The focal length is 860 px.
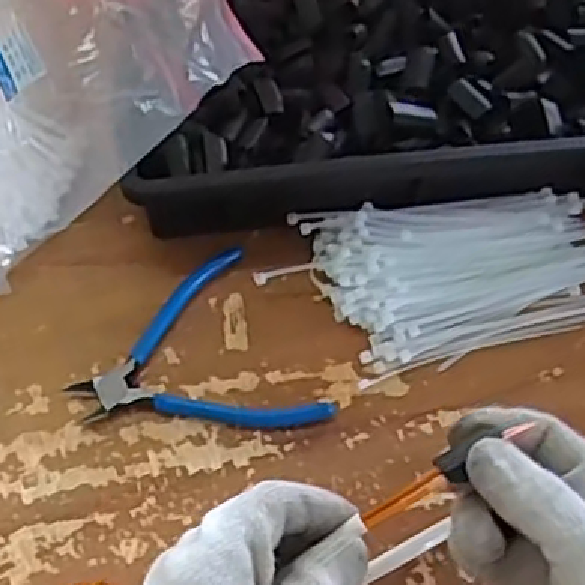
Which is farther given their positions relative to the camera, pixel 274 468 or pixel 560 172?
pixel 560 172

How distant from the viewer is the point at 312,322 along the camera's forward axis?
53.9 cm

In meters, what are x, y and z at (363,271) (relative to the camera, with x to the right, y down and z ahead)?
(0.043, -0.012, 0.536)

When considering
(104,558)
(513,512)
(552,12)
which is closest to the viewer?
(513,512)

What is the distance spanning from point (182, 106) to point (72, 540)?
0.253 meters

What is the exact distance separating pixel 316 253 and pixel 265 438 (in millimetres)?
132

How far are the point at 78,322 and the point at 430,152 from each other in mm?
243

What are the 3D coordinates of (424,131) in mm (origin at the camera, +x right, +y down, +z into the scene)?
(83, -101, 568)

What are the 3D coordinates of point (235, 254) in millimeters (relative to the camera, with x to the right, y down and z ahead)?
(-37, -24, 562)

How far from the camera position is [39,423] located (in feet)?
1.597

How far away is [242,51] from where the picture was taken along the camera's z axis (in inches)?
19.57

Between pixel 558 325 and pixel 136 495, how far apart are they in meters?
0.281

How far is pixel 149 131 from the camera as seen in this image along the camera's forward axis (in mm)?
516

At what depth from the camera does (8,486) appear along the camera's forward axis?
464 mm

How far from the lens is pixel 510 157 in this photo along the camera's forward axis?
1.773ft

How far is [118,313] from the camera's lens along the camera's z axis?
1.750 ft

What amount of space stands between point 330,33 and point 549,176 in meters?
0.177

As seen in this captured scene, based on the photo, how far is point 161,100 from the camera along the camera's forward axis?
0.508 m

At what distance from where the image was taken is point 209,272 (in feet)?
1.815

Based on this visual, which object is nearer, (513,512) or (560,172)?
(513,512)

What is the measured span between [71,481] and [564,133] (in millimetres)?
365

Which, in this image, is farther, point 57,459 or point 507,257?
point 507,257

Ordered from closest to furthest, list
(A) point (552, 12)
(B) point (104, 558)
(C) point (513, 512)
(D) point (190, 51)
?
(C) point (513, 512) → (B) point (104, 558) → (D) point (190, 51) → (A) point (552, 12)
